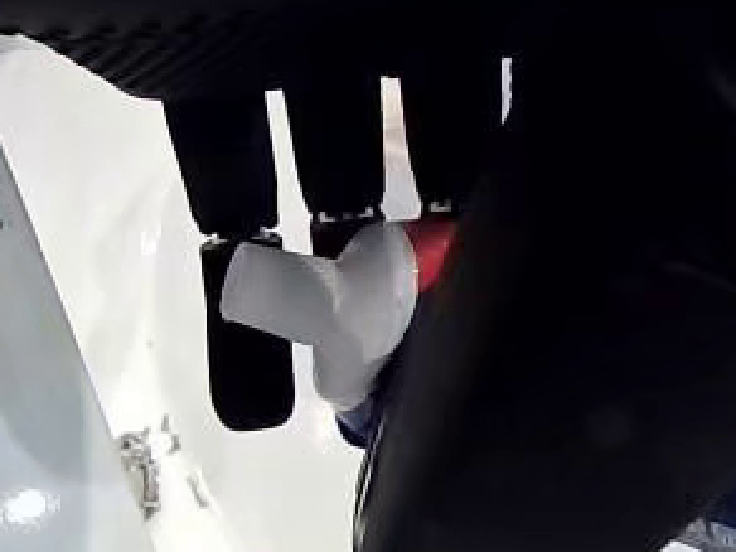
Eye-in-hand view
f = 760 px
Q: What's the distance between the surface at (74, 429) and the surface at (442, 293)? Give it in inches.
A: Approx. 6.1 inches.
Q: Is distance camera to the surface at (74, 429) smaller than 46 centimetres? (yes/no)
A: Yes.
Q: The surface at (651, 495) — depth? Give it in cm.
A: Approx. 6.0 centimetres.
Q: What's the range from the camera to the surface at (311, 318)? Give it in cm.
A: Approx. 10.4 centimetres.
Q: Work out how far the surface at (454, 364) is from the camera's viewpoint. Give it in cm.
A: Approx. 6.1 centimetres.
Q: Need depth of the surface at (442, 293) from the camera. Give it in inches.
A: Approx. 2.5 inches.
